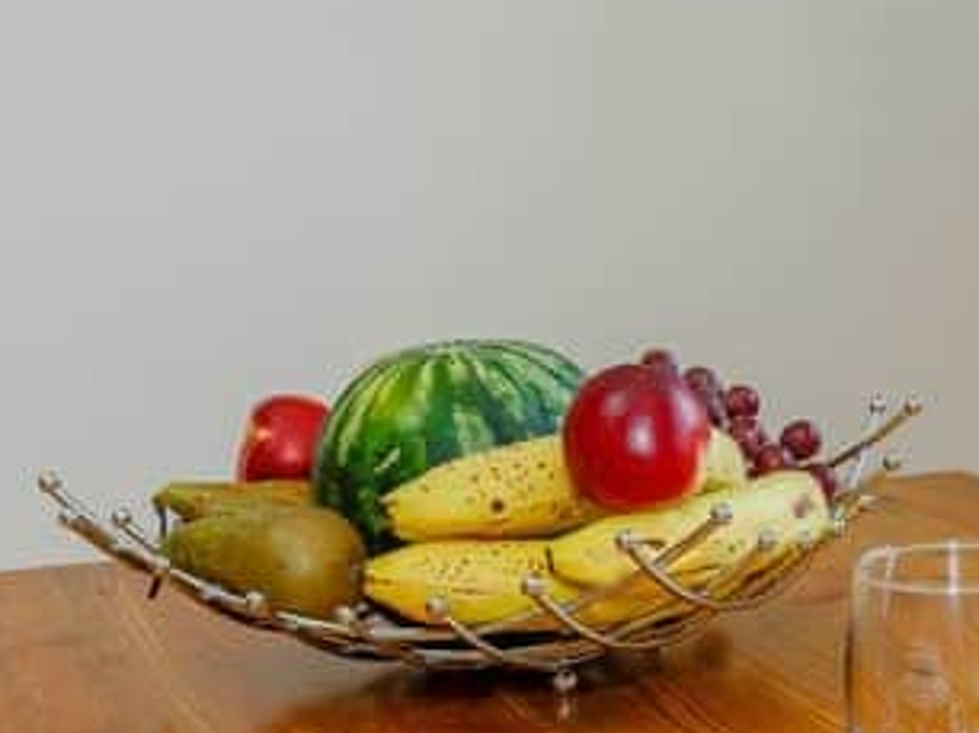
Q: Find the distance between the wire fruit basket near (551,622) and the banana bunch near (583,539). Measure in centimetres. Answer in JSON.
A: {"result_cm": 4}
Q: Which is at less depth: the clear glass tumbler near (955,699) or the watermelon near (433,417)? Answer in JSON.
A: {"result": "clear glass tumbler"}
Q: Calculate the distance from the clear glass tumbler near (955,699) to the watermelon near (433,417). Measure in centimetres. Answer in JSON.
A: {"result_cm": 29}
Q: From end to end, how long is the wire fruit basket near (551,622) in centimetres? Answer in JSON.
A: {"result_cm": 32}
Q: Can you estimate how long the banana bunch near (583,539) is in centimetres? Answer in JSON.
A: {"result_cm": 18}
